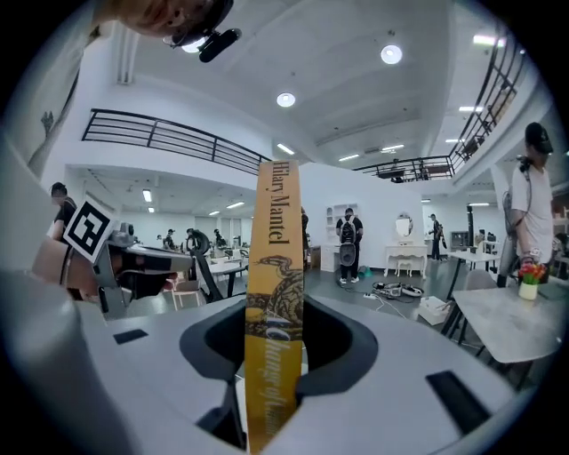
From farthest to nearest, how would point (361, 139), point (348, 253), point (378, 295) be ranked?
point (361, 139)
point (348, 253)
point (378, 295)

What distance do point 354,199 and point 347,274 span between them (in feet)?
6.83

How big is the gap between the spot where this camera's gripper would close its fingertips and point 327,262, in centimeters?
380.6

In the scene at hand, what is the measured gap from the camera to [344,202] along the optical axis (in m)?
3.66

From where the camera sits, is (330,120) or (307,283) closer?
(307,283)

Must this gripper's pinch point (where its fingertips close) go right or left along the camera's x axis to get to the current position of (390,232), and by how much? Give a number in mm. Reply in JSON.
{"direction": "right", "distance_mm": 2853}

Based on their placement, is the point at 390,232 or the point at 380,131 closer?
the point at 390,232

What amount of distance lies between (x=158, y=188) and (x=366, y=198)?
19.514ft

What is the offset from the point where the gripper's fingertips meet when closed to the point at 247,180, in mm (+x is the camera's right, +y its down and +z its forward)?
(-920, -1380, 3358)

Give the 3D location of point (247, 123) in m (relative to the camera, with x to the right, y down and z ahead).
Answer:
(-1.124, -3.484, 3.683)

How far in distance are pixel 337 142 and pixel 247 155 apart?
204.66 inches

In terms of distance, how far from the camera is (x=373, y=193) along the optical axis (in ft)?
10.51

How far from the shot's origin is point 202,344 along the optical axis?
7.2 centimetres

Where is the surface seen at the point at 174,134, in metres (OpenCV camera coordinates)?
(-2.412, -2.148, 2.164)

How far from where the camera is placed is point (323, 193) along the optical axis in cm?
408.8

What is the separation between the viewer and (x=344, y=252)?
2667mm

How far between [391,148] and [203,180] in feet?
28.74

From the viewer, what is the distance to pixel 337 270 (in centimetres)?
352.8

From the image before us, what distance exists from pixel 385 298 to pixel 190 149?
4.86 m

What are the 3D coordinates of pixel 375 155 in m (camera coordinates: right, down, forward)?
(5.465, -4.306, 6.323)

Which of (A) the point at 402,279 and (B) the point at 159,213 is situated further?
(B) the point at 159,213

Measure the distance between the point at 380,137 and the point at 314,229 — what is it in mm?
6098

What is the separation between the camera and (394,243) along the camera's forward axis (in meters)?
2.88

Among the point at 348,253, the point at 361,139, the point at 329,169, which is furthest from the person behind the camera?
the point at 361,139

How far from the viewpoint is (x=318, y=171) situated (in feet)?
13.86

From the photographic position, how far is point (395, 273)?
274.0cm

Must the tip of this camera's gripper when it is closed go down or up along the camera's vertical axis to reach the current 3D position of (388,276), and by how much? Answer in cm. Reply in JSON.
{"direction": "down", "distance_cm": 108.9}
